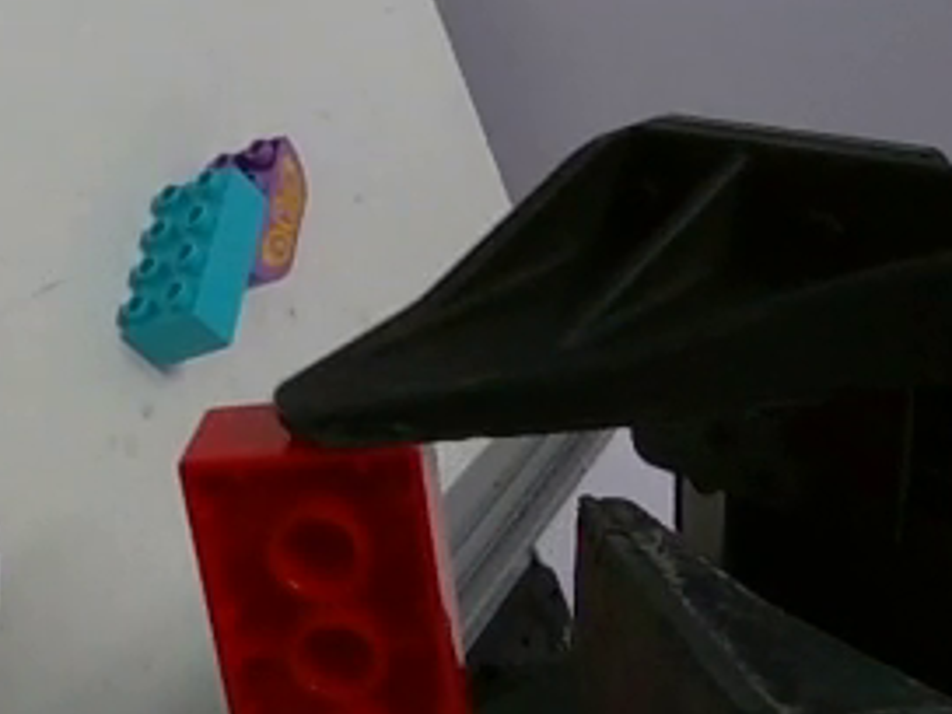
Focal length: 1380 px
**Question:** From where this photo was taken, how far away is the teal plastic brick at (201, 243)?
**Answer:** Around 44.6 centimeters.

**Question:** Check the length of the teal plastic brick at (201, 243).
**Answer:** Around 6.8 centimeters.

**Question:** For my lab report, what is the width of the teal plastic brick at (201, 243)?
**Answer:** Around 3.7 centimeters.

